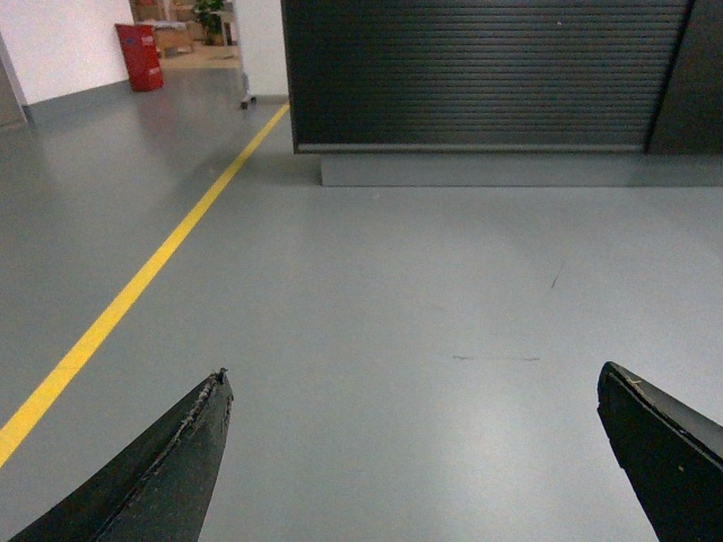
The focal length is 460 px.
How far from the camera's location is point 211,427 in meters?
0.090

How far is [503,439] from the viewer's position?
0.813 meters

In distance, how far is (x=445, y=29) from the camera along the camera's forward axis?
1565 millimetres

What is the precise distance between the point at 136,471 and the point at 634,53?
6.411 ft

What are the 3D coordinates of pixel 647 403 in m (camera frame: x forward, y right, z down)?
(0.082, 0.050, 0.022)

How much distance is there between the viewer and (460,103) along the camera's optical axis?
5.519ft

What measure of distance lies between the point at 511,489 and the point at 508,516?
49 millimetres

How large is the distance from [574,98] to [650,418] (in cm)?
185.0

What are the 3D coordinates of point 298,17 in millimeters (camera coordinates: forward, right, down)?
(1577, -250, -919)

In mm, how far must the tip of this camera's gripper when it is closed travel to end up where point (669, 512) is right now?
52

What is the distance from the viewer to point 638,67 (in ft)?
5.213

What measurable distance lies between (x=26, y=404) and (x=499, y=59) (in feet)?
5.589

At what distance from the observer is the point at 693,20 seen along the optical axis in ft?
4.955

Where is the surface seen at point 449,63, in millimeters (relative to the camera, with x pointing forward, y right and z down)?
(1617, 279, -775)

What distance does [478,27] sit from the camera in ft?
5.113

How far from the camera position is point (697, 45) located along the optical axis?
1554 millimetres

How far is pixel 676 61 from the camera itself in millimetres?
1583

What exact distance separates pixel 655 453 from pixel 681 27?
1.972 metres
